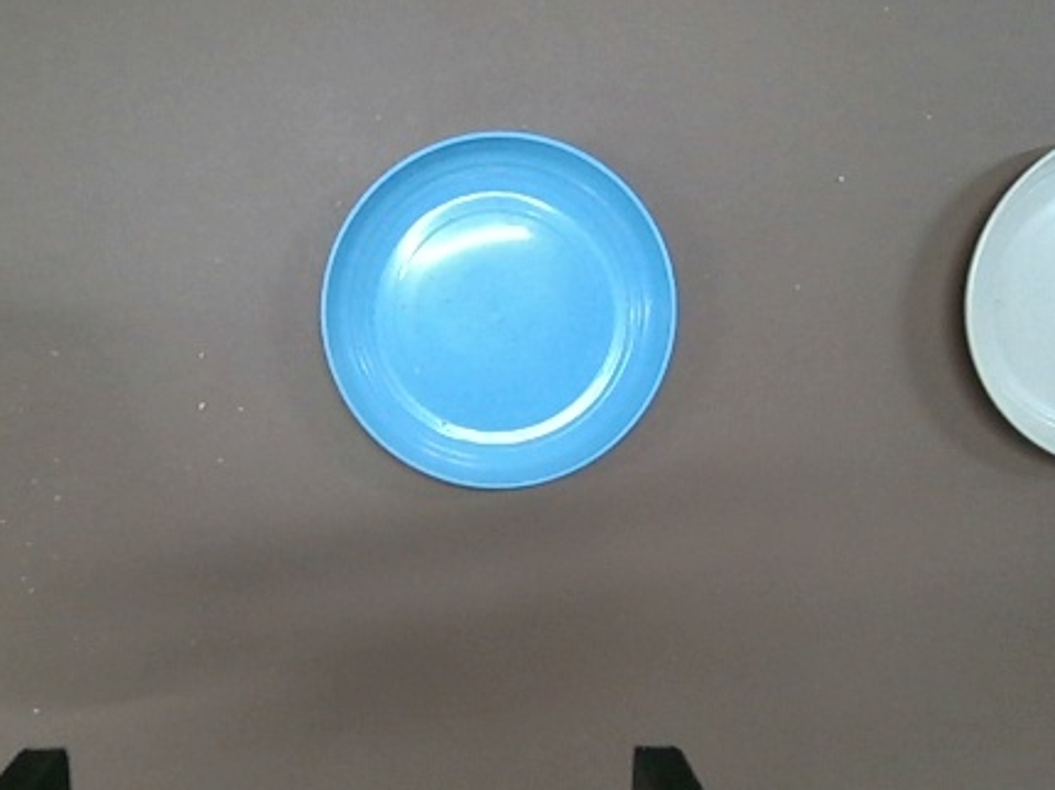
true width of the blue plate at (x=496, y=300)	7.8 inches.
